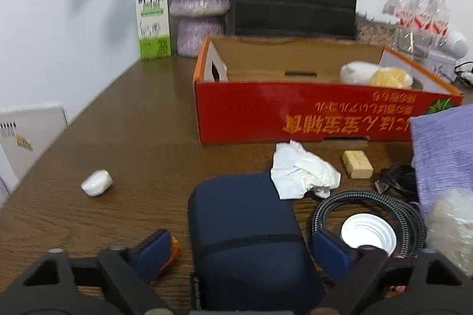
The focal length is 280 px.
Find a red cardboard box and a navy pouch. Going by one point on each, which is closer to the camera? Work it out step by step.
Red cardboard box: pixel (283, 120), depth ≈ 28.2 cm
Navy pouch: pixel (245, 232), depth ≈ 16.8 cm
Depths: 16.8 < 28.2
Closer to the camera: navy pouch
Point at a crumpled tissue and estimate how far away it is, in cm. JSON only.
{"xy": [300, 169], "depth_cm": 21.1}
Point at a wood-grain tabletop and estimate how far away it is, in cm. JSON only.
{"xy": [124, 151], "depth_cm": 29.0}
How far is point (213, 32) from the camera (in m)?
0.57
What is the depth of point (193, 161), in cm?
27.7
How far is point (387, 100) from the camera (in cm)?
27.2
